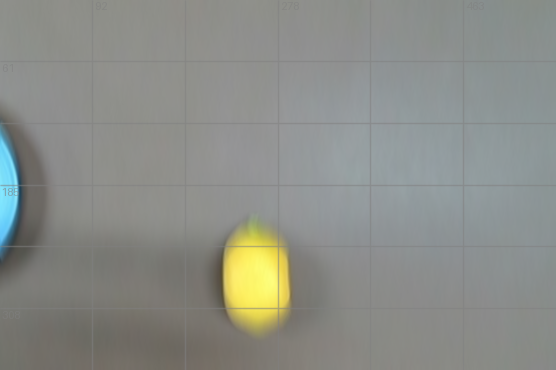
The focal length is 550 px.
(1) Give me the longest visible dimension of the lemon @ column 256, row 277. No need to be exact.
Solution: 9cm
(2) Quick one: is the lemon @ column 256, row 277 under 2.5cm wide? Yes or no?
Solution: No
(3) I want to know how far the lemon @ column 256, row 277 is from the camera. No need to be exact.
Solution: 45cm
